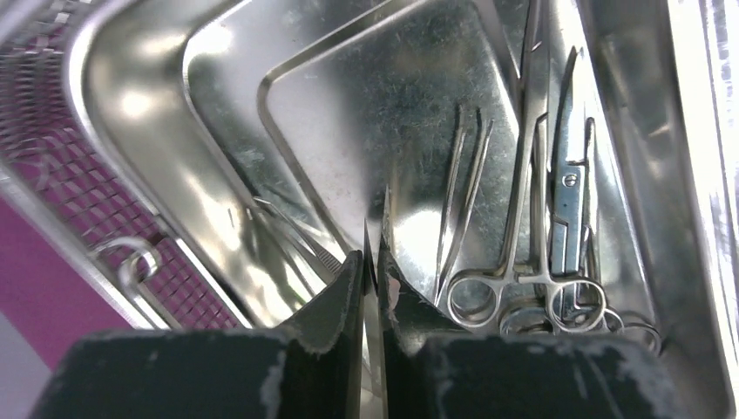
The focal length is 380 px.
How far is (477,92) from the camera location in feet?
0.462

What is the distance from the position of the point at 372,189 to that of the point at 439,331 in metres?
0.093

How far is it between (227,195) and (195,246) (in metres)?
0.029

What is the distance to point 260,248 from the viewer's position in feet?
0.554

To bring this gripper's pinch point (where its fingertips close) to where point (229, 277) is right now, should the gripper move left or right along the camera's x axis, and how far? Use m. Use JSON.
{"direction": "left", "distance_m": 0.056}

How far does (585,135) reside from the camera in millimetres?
141

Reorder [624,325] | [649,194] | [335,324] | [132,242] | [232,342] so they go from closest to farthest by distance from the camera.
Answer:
[232,342], [335,324], [132,242], [649,194], [624,325]

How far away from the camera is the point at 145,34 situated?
0.126 m

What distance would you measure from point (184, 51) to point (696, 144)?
17.0 centimetres

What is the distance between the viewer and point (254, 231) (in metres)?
0.169

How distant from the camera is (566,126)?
0.457 feet

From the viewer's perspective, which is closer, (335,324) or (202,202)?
(335,324)

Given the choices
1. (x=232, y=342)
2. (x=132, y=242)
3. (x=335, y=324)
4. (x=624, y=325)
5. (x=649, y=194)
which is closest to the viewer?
(x=232, y=342)

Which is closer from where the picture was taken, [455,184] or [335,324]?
[335,324]

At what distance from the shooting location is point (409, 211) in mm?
163

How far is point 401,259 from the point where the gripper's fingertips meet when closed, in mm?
29

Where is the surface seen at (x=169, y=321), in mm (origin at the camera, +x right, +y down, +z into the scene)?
(-68, 37, 124)

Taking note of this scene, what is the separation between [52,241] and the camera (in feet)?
0.364

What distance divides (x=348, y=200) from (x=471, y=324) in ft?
0.283

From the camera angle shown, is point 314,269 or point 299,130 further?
point 314,269

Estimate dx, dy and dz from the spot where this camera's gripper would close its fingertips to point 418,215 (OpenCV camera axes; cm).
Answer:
(2.1, -1.7, 1.4)

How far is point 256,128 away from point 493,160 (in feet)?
0.320

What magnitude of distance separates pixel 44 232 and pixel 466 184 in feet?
0.472

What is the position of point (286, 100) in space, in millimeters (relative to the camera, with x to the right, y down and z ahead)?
(-36, -44, 150)

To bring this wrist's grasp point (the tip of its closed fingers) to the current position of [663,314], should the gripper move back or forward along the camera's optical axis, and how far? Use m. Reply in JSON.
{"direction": "forward", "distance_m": 0.023}

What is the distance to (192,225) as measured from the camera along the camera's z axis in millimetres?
140

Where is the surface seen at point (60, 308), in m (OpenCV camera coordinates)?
(-0.194, 0.060, 0.229)
